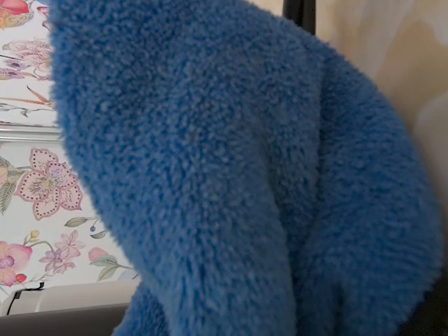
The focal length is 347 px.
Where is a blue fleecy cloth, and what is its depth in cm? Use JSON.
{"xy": [214, 179], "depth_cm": 6.9}
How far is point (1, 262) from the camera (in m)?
0.800
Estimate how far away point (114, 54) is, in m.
0.073
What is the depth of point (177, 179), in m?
0.069
